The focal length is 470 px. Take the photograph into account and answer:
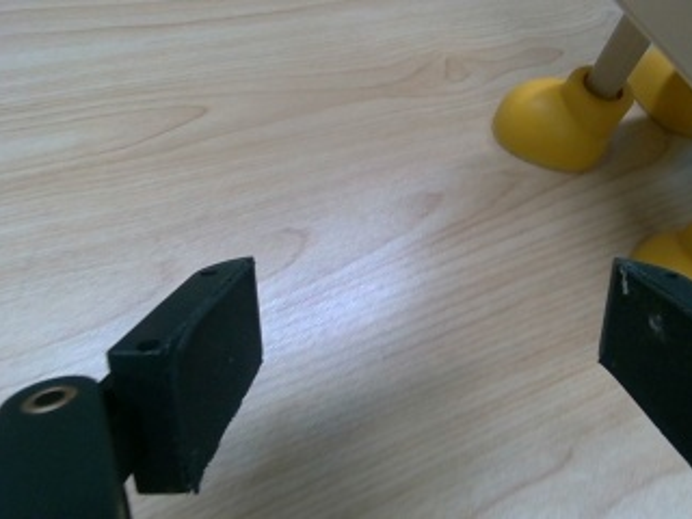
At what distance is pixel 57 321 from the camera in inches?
5.47

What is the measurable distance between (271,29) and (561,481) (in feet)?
0.655

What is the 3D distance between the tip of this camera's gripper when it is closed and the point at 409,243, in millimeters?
49

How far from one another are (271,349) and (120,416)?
0.072 metres

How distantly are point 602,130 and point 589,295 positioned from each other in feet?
0.205

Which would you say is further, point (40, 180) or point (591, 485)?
point (40, 180)

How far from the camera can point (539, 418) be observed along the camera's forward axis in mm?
134

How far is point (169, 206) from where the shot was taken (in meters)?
0.159

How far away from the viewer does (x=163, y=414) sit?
6.9 centimetres

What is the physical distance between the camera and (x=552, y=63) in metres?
0.209

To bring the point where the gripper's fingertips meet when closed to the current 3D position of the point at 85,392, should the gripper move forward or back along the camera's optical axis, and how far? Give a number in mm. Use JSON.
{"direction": "back", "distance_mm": 46}

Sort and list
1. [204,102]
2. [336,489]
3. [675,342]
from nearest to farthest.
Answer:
[675,342] → [336,489] → [204,102]

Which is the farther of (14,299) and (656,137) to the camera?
(656,137)

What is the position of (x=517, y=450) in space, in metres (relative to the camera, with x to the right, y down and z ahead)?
(0.049, 0.055, 0.130)

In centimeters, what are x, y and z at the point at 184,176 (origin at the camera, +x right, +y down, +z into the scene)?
(-5.4, -2.8, 16.5)

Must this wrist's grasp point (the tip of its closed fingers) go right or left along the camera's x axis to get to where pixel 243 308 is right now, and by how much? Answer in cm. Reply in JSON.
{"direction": "left", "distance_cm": 3.9}

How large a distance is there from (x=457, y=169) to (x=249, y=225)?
0.260ft

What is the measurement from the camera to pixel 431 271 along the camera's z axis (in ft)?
0.507

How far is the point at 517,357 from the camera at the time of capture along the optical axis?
143 millimetres

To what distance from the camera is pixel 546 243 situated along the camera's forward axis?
16.3 centimetres

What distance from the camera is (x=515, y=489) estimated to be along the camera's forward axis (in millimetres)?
125

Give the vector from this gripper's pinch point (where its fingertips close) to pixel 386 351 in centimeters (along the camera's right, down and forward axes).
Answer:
(-0.7, 2.0, 2.9)

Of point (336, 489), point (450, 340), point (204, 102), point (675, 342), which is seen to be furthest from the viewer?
point (204, 102)

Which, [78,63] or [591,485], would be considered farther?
[78,63]

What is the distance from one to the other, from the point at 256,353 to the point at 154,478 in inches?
1.24

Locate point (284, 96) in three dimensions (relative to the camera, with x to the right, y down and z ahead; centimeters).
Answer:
(-2.4, -6.4, 18.5)

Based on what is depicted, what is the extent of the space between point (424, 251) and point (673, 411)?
3.65 inches
